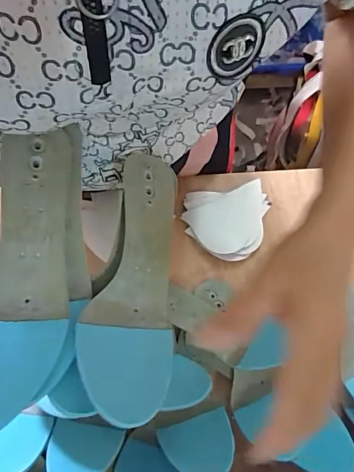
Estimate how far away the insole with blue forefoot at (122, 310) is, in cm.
33.7
